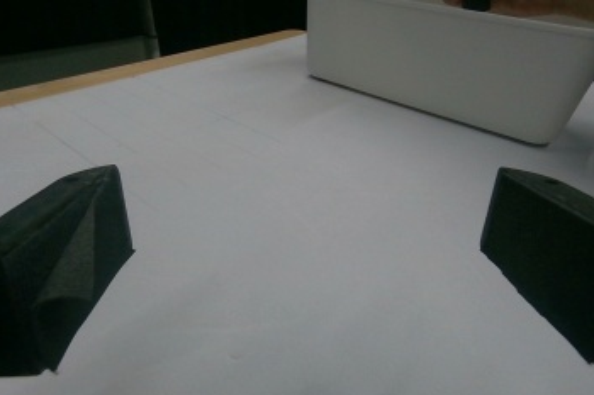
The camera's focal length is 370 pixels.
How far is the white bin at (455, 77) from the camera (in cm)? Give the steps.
Actual size ≈ 25.4 cm
Edge pixels: (308, 36), (587, 87)
Size in pixels = √((587 - 308)² + (87 - 36)²) = 284 px
Depth = focal length × actual size / size in pixels = 370 × 25.4 / 284 = 33.1 cm
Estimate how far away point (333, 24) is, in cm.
37.2
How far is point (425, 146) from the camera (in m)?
0.313
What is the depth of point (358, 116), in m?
0.357
